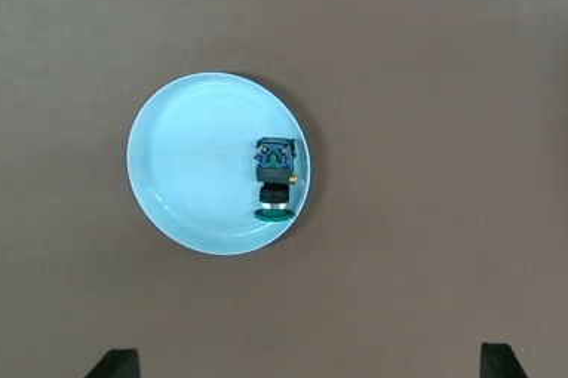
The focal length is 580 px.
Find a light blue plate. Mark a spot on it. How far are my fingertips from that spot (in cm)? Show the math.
Where the fingertips would meet: at (314, 355), depth ≈ 16.4 cm
Light blue plate: at (199, 128), depth ≈ 57.6 cm
Forward = object depth − fingertip depth = 57.6 − 16.4 = 41.2 cm
Right of the fingertips ≈ -14.1 cm
Down from the fingertips ≈ -7.2 cm
Straight-line distance = √(forward² + right² + down²) = √(41.2² + (-14.1)² + (-7.2)²) = 44.1 cm
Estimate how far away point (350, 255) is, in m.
0.587
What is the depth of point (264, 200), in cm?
55.5
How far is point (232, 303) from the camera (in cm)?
61.0
